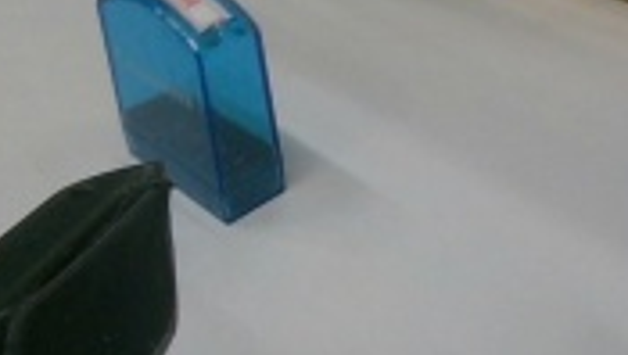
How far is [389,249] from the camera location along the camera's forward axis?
0.20 meters

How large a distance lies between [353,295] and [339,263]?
0.040ft

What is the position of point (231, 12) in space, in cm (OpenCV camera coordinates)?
(-2.0, -4.1, 19.6)

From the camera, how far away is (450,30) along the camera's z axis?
296mm

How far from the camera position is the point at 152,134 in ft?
0.74

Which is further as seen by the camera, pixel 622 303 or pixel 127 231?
pixel 622 303

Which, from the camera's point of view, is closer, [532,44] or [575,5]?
[532,44]

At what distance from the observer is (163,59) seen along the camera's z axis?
7.93 inches

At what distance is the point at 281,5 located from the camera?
1.054 feet

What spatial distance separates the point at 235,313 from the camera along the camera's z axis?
0.19m

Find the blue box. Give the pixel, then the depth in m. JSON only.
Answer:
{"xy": [191, 95], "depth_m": 0.198}

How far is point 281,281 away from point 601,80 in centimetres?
13.8

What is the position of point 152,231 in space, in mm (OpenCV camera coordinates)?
(-17, 6, 86)

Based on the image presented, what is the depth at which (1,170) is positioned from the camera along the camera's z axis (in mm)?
246

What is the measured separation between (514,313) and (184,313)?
0.08 meters

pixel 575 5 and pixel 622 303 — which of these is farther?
pixel 575 5

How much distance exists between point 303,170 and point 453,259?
0.06m

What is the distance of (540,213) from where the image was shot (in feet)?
0.69
